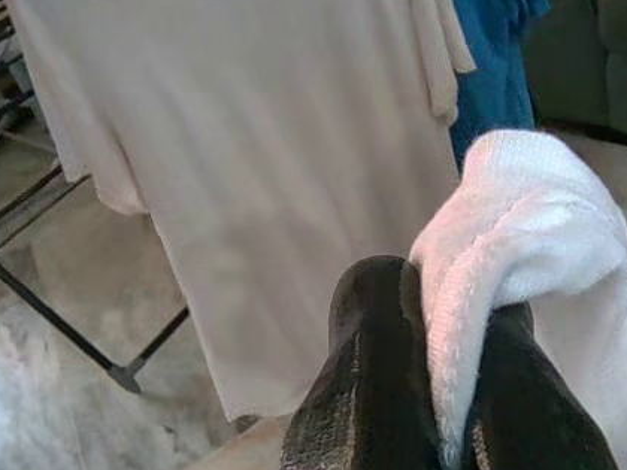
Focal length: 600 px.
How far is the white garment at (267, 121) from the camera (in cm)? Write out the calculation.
Real size ≈ 45.3 cm
Edge pixels: (95, 180), (470, 53)
Size in the image = √((470 - 95)² + (180 - 53)²) = 396 px
Depth = focal length · real size / size in the image = 600 · 45.3 / 396 = 68.6 cm
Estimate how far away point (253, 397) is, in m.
0.91
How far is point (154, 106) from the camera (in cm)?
64.5
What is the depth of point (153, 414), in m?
1.01
